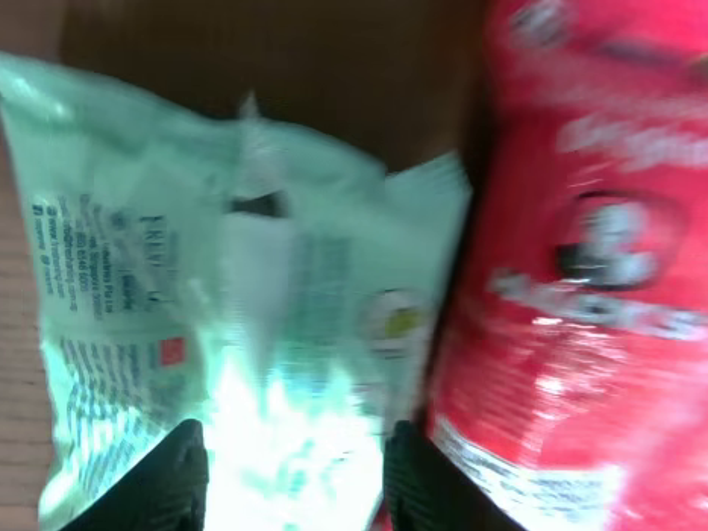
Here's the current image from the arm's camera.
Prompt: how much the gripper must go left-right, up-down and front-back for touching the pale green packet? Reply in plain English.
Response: Move the gripper 0.008 metres to the left, 0.035 metres up and 0.010 metres forward.

